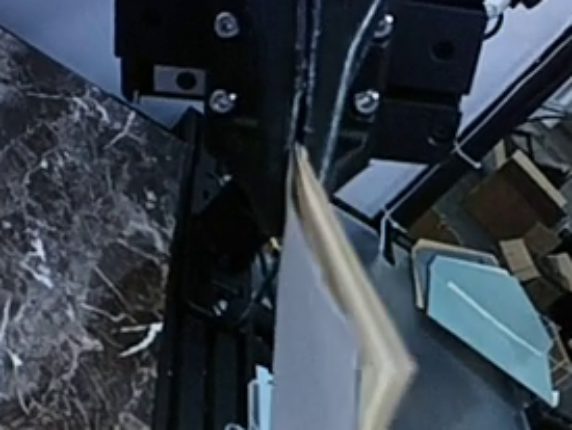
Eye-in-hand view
sensor-to-point at [161, 13] distance:
19.7 centimeters.
foreground pick, the point at [98, 82] vs the point at [98, 364]:
The point at [98, 364].
camera range to the point at [209, 406]:
50.8 centimeters.
less depth (the point at [483, 194] vs the point at [502, 275]):
The point at [502, 275].
the point at [566, 194] camera range:
422.0 centimeters.
